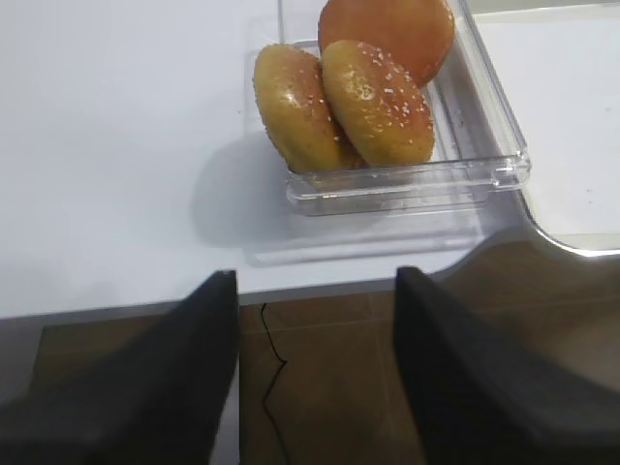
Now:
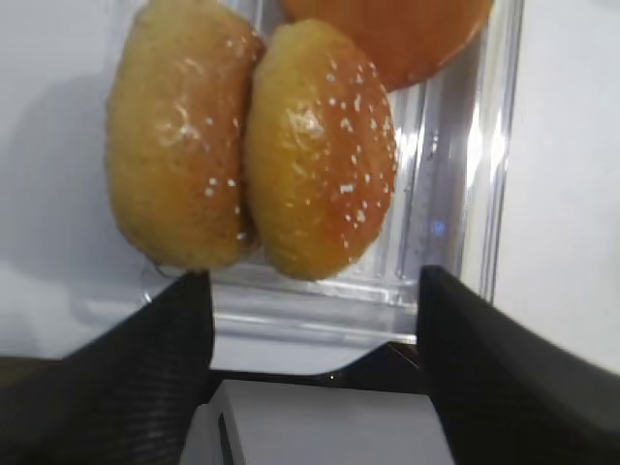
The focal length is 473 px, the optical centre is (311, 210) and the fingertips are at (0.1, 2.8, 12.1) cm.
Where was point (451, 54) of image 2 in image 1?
[441, 55]
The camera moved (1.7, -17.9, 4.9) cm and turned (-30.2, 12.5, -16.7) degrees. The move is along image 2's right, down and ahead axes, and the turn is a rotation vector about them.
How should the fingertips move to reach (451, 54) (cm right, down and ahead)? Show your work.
In image 1: (441, 55)
Lens distortion: small
With the camera's turn undone = (441, 55) rotated by (30.2, -12.5, 16.7) degrees = (456, -242)
Shift in y = -242 - 54 = -296 px
Pixels from centre = -242 - 210 = -452 px
Depth = (focal length * move down - pixels from centre * move ahead) / shift = (473 * (-17.9) - (-452) * 4.9) / (-296) = (-8466.7 - (-2214.8)) / (-296) = -6251.9 / (-296) = 21.1 cm
Right of the camera = (x - centre x) * depth / focal length = (451 - 311) * 21.1 / 473 = 6.2 cm
Down from the camera = (y - centre y) * depth / focal length = (54 - 210) * 21.1 / 473 = -7.0 cm
Offset = (right, down, depth) - fingertips = (6.2, -7.0, 21.1) - (0.1, 2.8, 12.1) = (6.1, -9.8, 9.0) cm
Between the fingers? no
